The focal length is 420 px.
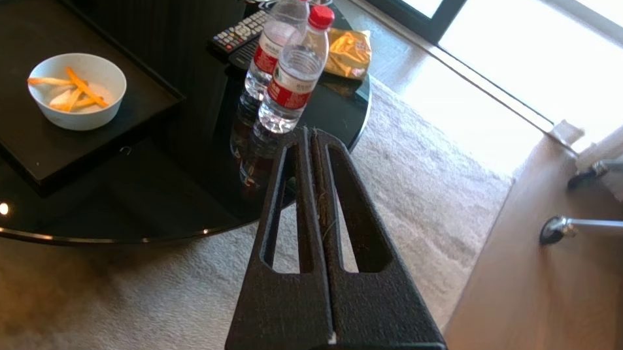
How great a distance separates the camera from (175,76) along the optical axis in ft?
2.226

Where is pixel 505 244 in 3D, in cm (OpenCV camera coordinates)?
(59.1, 21.2, 135.0)

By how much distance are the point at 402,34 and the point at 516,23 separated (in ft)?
2.013

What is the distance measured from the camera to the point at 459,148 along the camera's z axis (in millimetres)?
1564

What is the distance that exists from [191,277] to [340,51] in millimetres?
576

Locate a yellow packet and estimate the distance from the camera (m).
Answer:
[349,53], 0.809 m

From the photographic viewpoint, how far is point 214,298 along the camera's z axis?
3.010 ft

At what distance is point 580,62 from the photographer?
2.078 meters

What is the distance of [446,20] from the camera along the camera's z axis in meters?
1.824

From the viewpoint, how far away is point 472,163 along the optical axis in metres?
1.534

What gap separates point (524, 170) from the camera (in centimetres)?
162.1

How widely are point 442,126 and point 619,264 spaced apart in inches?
28.37

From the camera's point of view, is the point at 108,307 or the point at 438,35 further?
the point at 438,35

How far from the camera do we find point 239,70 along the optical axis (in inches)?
29.00

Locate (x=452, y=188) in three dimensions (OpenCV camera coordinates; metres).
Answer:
(0.452, 0.042, 1.411)

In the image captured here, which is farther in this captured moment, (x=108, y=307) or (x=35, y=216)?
(x=108, y=307)

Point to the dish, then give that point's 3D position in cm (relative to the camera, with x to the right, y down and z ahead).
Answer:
(77, 90), at (-33.0, -11.9, 56.6)

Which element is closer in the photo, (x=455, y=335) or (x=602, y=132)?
(x=455, y=335)

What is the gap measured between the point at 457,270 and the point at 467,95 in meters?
0.875
